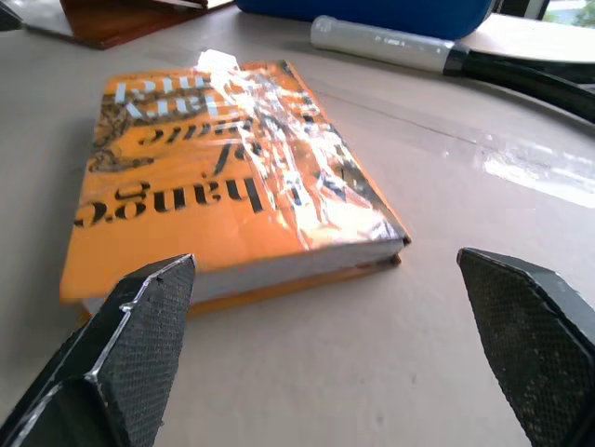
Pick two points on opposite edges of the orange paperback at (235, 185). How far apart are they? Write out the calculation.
Real size ≈ 13.4 cm
Edges: (80, 199), (366, 174)
Apparent size = √((366 - 80)² + (199 - 174)²) = 287 px
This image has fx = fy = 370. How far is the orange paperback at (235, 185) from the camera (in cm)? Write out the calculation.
Depth = focal length × real size / apparent size = 370 × 13.4 / 287 = 17.3 cm
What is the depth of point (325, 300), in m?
0.157
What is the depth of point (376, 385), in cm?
13.1
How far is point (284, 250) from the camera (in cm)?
14.4
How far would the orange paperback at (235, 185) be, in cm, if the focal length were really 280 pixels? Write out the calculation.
Depth = focal length × real size / apparent size = 280 × 13.4 / 287 = 13.1 cm
